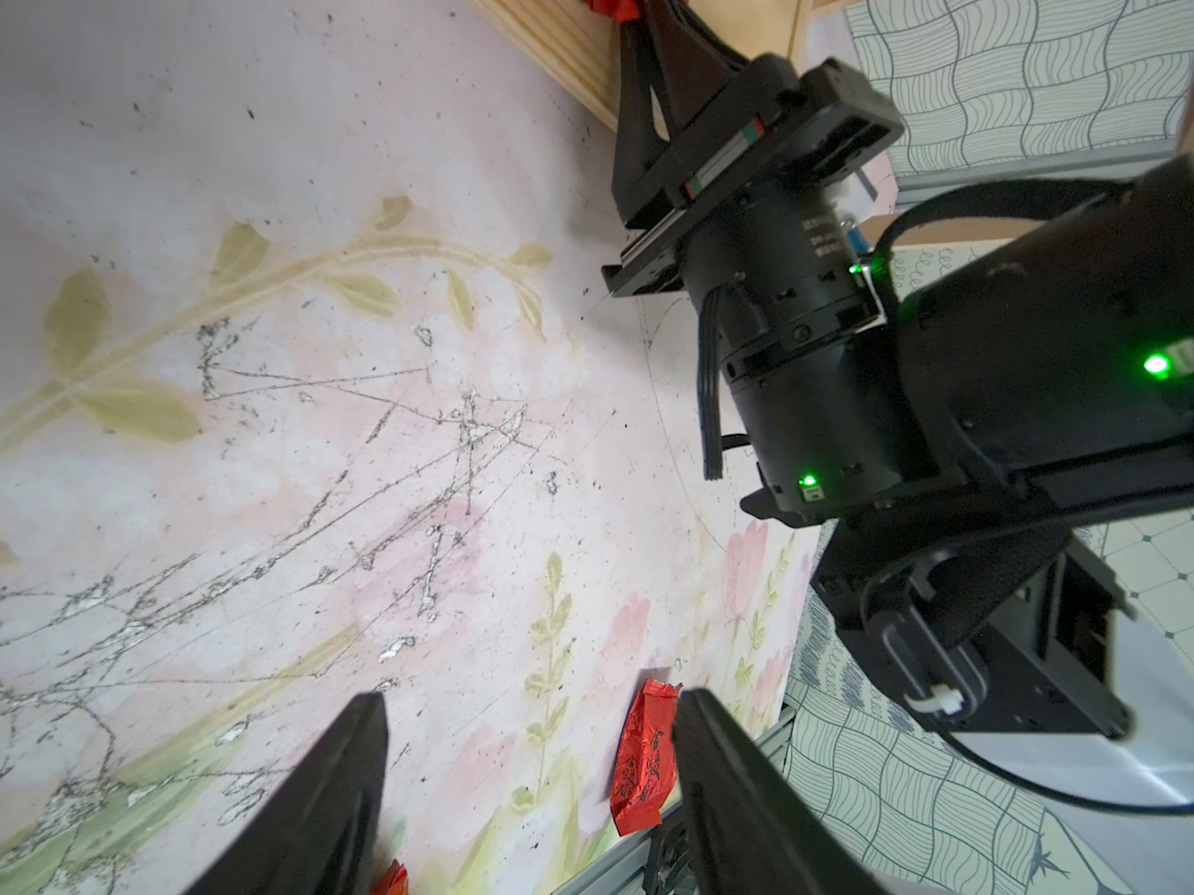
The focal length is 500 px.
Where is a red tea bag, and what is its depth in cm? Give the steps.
Location: (642, 784)
Endpoints: (637, 831), (659, 682)
Size in pixels = √((659 − 637)² + (831 − 682)²) = 151 px
Actual size ≈ 11.0 cm
Distance from the camera = focal length × actual size ÷ size in pixels = 500 × 11.0 ÷ 151 = 36.4 cm
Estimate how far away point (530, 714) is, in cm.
29.8
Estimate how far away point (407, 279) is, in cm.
19.8
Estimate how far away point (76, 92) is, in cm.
12.6
